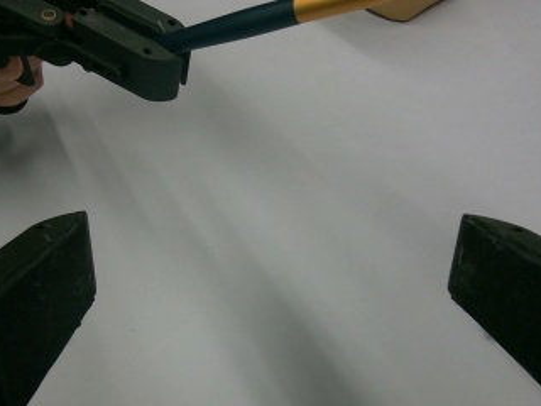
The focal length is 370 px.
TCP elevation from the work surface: 6.7 centimeters
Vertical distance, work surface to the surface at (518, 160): 0.0 centimeters
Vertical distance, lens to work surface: 16.7 centimeters
